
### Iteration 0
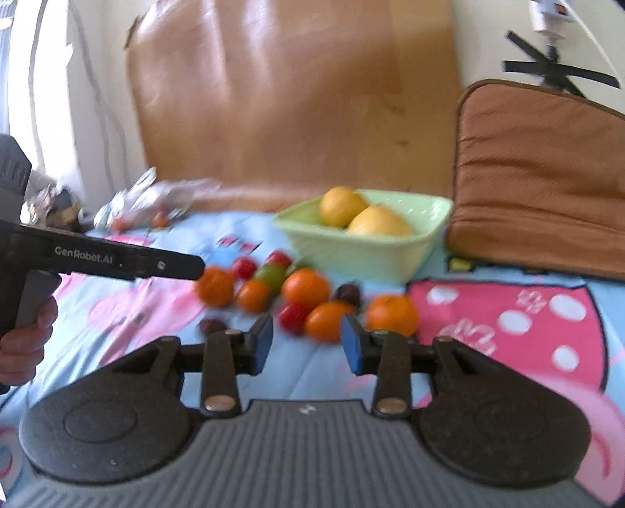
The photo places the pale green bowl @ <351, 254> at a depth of 26.0cm.
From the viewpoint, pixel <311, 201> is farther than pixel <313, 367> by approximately 18.5cm.

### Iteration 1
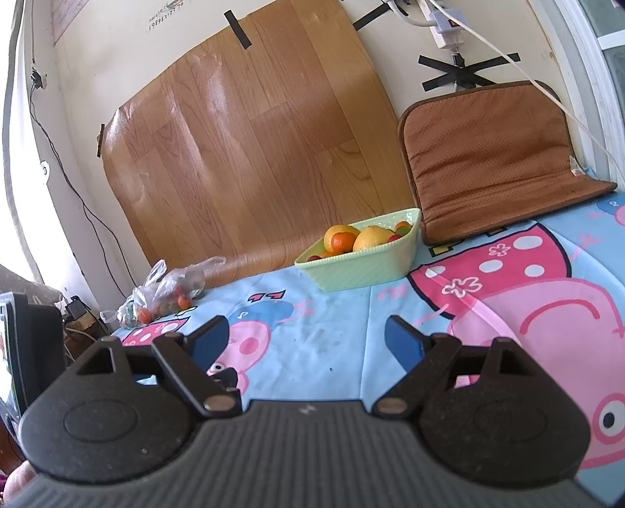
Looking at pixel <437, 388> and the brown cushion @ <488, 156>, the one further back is the brown cushion @ <488, 156>.
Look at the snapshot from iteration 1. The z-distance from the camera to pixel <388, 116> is 47.9cm.
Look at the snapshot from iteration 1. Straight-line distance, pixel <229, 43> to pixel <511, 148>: 60.8cm.
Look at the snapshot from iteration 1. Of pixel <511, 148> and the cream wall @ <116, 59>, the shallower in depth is pixel <511, 148>.
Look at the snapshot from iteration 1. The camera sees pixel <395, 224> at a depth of 46.6cm.
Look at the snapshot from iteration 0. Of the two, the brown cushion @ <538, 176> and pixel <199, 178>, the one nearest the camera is the brown cushion @ <538, 176>.
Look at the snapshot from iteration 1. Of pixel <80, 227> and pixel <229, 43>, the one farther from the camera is pixel <80, 227>.
